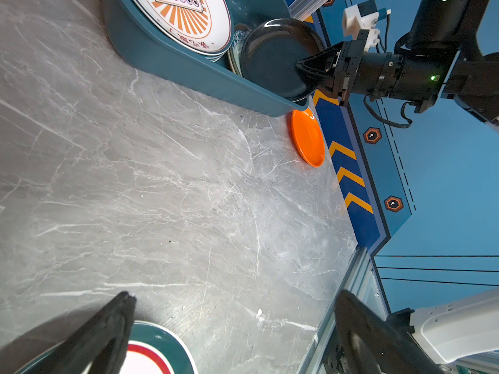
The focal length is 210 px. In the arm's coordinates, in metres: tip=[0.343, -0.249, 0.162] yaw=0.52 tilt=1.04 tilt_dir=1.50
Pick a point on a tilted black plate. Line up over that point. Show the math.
Tilted black plate: pixel (269, 55)
Spot straight below the gripper: (124, 283)
Error right in the image ~ 0.181 m
Error up in the image ~ 0.354 m
Image right, in the arm's axes = (cos(yaw), sin(yaw)) = (cos(0.52), sin(0.52)) = (0.868, 0.497)
Image up, in the arm's axes = (-sin(yaw), cos(yaw)) = (-0.497, 0.868)
Move = error right * image right + error up * image up = 0.181 * (0.868, 0.497) + 0.354 * (-0.497, 0.868) = (-0.019, 0.397) m
Goal = tip + move = (0.343, -0.249) + (-0.019, 0.397) = (0.324, 0.148) m
Length of the move = sqrt((-0.019)**2 + 0.397**2) = 0.397 m
Lined up before the move (within 0.02 m)? 0.397 >= 0.02, so no
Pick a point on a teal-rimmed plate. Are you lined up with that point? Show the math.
Teal-rimmed plate: pixel (166, 343)
Spot straight below the gripper: (124, 283)
Error right in the image ~ 0.040 m
Error up in the image ~ -0.049 m
Image right, in the arm's axes = (cos(yaw), sin(yaw)) = (cos(0.52), sin(0.52)) = (0.868, 0.497)
Image up, in the arm's axes = (-sin(yaw), cos(yaw)) = (-0.497, 0.868)
Move = error right * image right + error up * image up = 0.040 * (0.868, 0.497) + (-0.049) * (-0.497, 0.868) = (0.059, -0.023) m
Goal = tip + move = (0.343, -0.249) + (0.059, -0.023) = (0.402, -0.272) m
Length of the move = sqrt(0.059**2 + (-0.023)**2) = 0.063 m
Lined up (within 0.02 m)? 0.063 >= 0.02, so no
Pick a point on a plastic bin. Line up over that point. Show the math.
Plastic bin: pixel (170, 69)
Spot straight below the gripper: (124, 283)
Error right in the image ~ 0.006 m
Error up in the image ~ 0.214 m
Image right, in the arm's axes = (cos(yaw), sin(yaw)) = (cos(0.52), sin(0.52)) = (0.868, 0.497)
Image up, in the arm's axes = (-sin(yaw), cos(yaw)) = (-0.497, 0.868)
Move = error right * image right + error up * image up = 0.006 * (0.868, 0.497) + 0.214 * (-0.497, 0.868) = (-0.101, 0.189) m
Goal = tip + move = (0.343, -0.249) + (-0.101, 0.189) = (0.242, -0.060) m
Length of the move = sqrt((-0.101)**2 + 0.189**2) = 0.214 m
Lined up before the move (within 0.02 m)? 0.214 >= 0.02, so no
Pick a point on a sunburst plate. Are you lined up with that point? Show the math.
Sunburst plate: pixel (199, 22)
Spot straight below the gripper: (124, 283)
Error right in the image ~ 0.040 m
Error up in the image ~ 0.320 m
Image right, in the arm's axes = (cos(yaw), sin(yaw)) = (cos(0.52), sin(0.52)) = (0.868, 0.497)
Image up, in the arm's axes = (-sin(yaw), cos(yaw)) = (-0.497, 0.868)
Move = error right * image right + error up * image up = 0.040 * (0.868, 0.497) + 0.320 * (-0.497, 0.868) = (-0.124, 0.298) m
Goal = tip + move = (0.343, -0.249) + (-0.124, 0.298) = (0.219, 0.049) m
Length of the move = sqrt((-0.124)**2 + 0.298**2) = 0.323 m
Lined up (within 0.02 m)? 0.323 >= 0.02, so no
